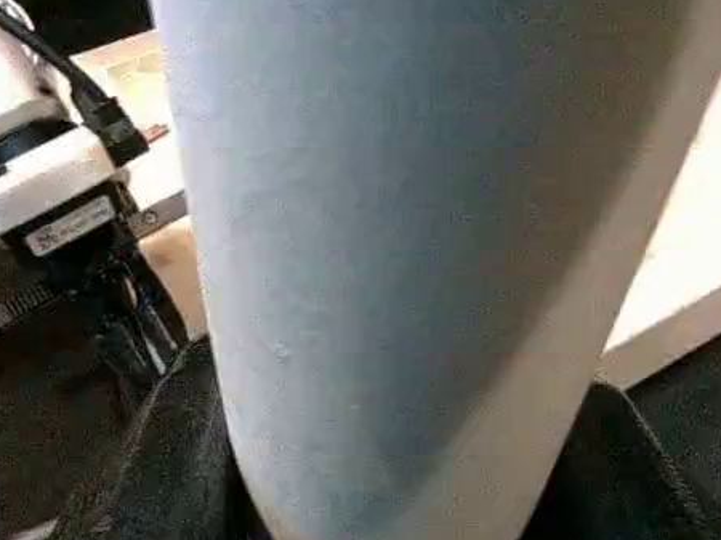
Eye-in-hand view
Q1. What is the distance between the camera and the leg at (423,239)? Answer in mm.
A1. 46

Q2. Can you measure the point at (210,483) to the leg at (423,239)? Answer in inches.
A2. 1.5

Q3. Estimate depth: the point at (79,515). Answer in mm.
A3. 62

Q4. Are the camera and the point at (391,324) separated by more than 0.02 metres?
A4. yes

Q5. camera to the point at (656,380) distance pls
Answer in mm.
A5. 277

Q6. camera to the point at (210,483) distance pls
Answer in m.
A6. 0.067

